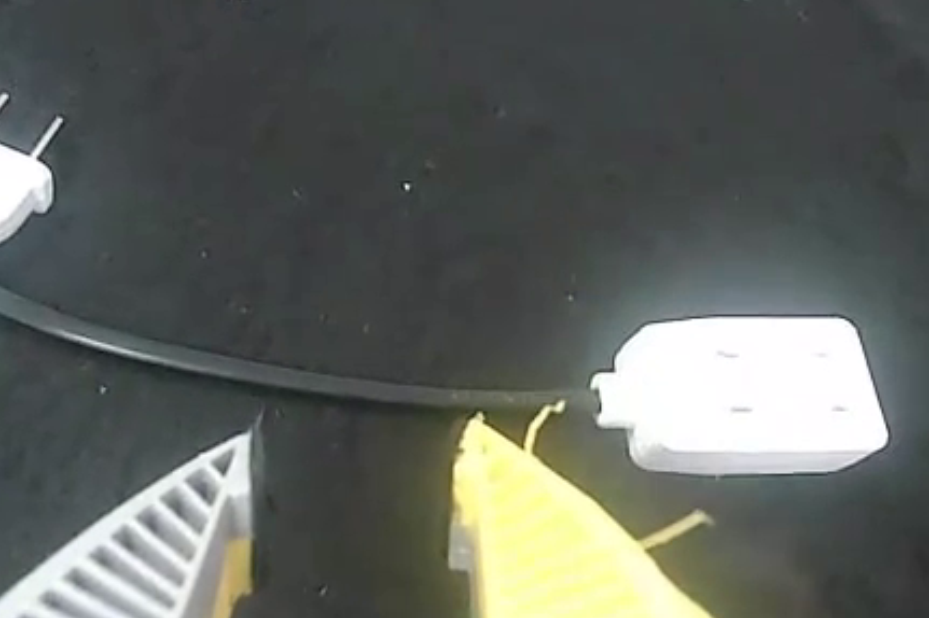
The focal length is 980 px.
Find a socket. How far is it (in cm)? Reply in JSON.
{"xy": [746, 397], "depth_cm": 20.5}
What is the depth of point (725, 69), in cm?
27.6
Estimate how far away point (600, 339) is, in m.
0.229
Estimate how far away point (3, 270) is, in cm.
20.5
